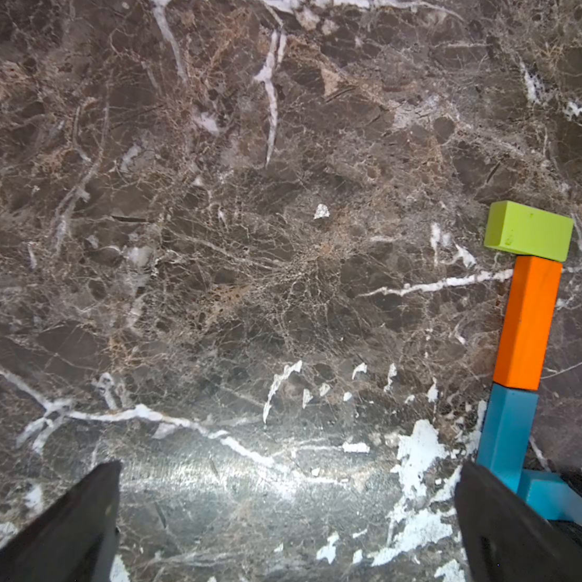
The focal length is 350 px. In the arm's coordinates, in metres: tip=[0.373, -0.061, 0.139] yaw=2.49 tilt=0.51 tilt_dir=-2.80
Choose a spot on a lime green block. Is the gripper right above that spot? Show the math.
Lime green block: at (526, 229)
Spot straight below the gripper: (229, 363)
Error right in the picture ≈ 0.204 m
Error up in the picture ≈ 0.077 m
Picture right, in the arm's axes = (cos(yaw), sin(yaw)) = (cos(2.49), sin(2.49)) = (-0.795, 0.606)
Picture up, in the arm's axes = (-sin(yaw), cos(yaw)) = (-0.606, -0.795)
Move = error right · picture right + error up · picture up = 0.204 · (-0.795, 0.606) + 0.077 · (-0.606, -0.795) = (-0.209, 0.062) m
Target = tip + move = (0.373, -0.061) + (-0.209, 0.062) = (0.164, 0.001) m
Length of the move = √((-0.209)² + 0.062²) = 0.218 m
Lined up (within 0.02 m)? 0.218 ≥ 0.02, so no
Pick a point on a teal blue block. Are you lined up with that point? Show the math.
Teal blue block: at (511, 404)
Spot straight below the gripper: (229, 363)
Error right in the picture ≈ 0.200 m
Error up in the picture ≈ -0.040 m
Picture right, in the arm's axes = (cos(yaw), sin(yaw)) = (cos(2.49), sin(2.49)) = (-0.795, 0.606)
Picture up, in the arm's axes = (-sin(yaw), cos(yaw)) = (-0.606, -0.795)
Move = error right · picture right + error up · picture up = 0.200 · (-0.795, 0.606) + (-0.040) · (-0.606, -0.795) = (-0.135, 0.153) m
Target = tip + move = (0.373, -0.061) + (-0.135, 0.153) = (0.238, 0.092) m
Length of the move = √((-0.135)² + 0.153²) = 0.204 m
Lined up (within 0.02 m)? 0.204 ≥ 0.02, so no
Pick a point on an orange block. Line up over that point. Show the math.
Orange block: at (536, 273)
Spot straight below the gripper: (229, 363)
Error right in the picture ≈ 0.216 m
Error up in the picture ≈ 0.049 m
Picture right, in the arm's axes = (cos(yaw), sin(yaw)) = (cos(2.49), sin(2.49)) = (-0.795, 0.606)
Picture up, in the arm's axes = (-sin(yaw), cos(yaw)) = (-0.606, -0.795)
Move = error right · picture right + error up · picture up = 0.216 · (-0.795, 0.606) + 0.049 · (-0.606, -0.795) = (-0.201, 0.092) m
Target = tip + move = (0.373, -0.061) + (-0.201, 0.092) = (0.172, 0.031) m
Length of the move = √((-0.201)² + 0.092²) = 0.221 m
Lined up already (within 0.02 m)? 0.221 ≥ 0.02, so no
